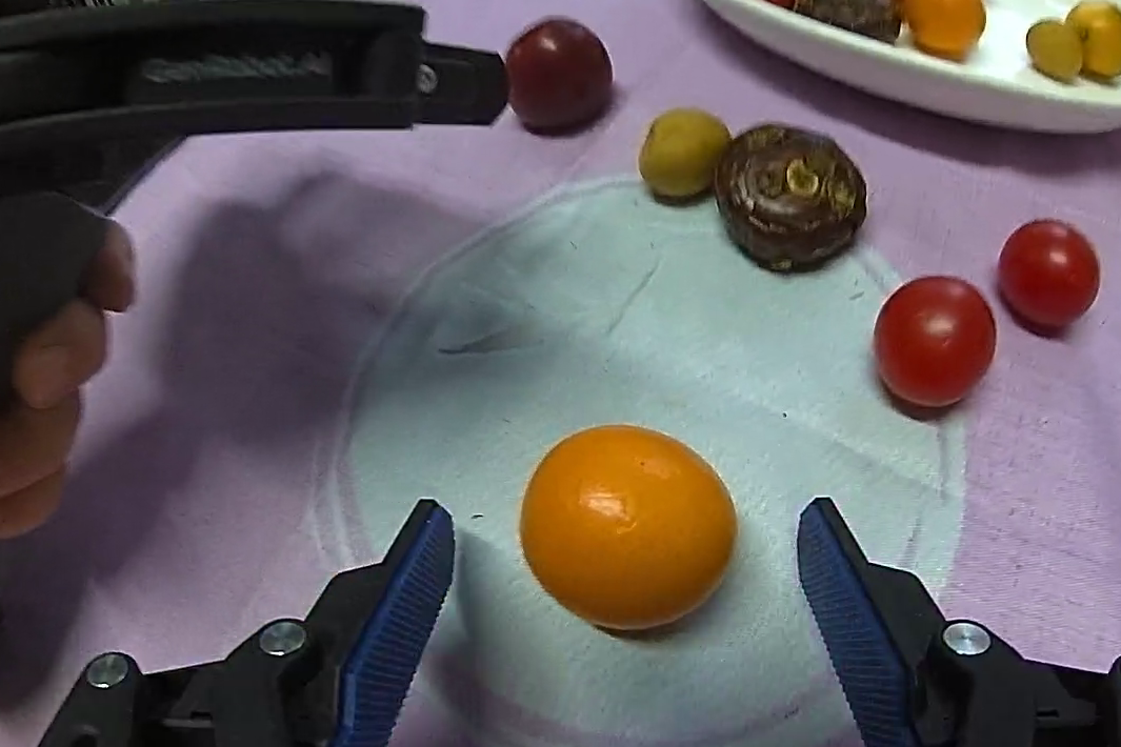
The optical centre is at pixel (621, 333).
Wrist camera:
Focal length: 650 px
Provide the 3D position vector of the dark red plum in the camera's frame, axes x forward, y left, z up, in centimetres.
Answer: [20.1, 2.3, 9.0]
